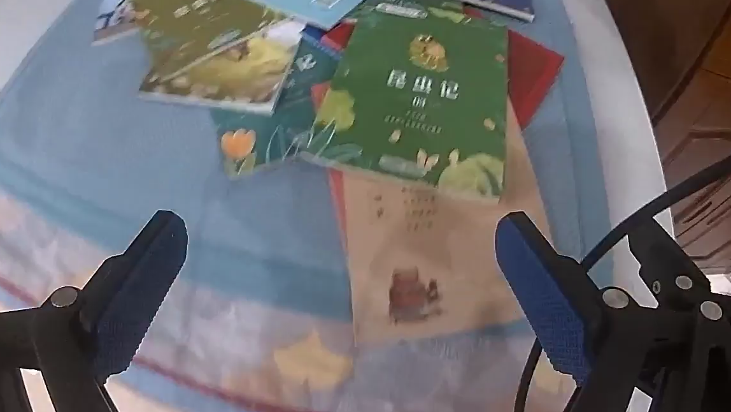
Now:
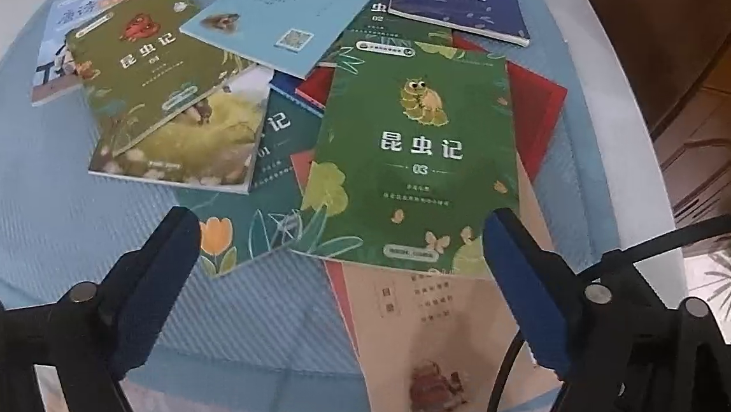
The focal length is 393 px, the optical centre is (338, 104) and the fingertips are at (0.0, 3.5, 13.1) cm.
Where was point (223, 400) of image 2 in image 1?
[222, 286]
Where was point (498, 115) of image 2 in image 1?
[494, 68]
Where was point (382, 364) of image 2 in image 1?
[367, 265]
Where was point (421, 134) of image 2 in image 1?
[424, 76]
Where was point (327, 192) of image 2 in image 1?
[338, 112]
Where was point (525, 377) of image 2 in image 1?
[500, 297]
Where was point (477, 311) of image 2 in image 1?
[459, 225]
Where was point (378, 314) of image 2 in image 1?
[369, 218]
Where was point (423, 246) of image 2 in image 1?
[414, 160]
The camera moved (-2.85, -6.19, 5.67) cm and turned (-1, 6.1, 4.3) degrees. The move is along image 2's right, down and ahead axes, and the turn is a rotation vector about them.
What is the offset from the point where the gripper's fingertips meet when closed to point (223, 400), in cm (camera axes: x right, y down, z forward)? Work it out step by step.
Match in image 1: (222, 286)
Lens distortion: too large to triangulate
Depth by eye ≈ 20.4 cm
Right of the camera ≈ -7.9 cm
Down from the camera ≈ 20.3 cm
Offset = (right, down, depth) - fingertips = (-7.9, 20.3, 20.4) - (0.0, 3.5, 13.1) = (-7.9, 16.8, 7.3) cm
Is that point where the fingertips would close? no
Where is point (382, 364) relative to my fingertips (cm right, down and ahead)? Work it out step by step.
Match in image 1: (367, 265)
Lens distortion: too large to triangulate
Depth by eye ≈ 21.9 cm
Right of the camera ≈ 3.0 cm
Down from the camera ≈ 17.4 cm
Offset = (right, down, depth) - fingertips = (3.0, 17.4, 21.9) - (0.0, 3.5, 13.1) = (3.0, 13.9, 8.8) cm
Is that point where the fingertips would close? no
